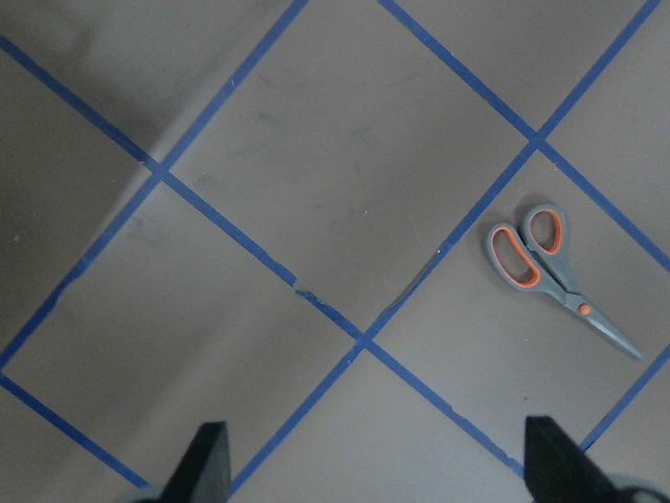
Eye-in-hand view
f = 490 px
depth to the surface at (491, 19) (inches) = 16.9
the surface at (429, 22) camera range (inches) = 16.8
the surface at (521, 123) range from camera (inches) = 17.4
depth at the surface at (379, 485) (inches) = 18.7
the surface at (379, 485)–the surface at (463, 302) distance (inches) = 7.7
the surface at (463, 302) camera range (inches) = 18.0
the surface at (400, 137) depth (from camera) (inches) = 17.2
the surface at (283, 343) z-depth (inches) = 17.8
